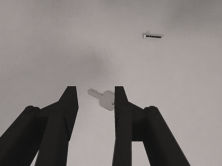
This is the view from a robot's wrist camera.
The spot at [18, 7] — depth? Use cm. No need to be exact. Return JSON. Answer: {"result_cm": 27}
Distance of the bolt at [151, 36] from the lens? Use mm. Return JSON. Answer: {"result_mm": 235}
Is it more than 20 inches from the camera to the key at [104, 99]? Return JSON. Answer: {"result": false}
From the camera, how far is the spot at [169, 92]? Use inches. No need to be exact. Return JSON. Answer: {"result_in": 9}
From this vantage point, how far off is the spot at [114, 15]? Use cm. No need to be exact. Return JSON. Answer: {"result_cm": 25}
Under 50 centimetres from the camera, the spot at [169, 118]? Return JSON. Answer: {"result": true}
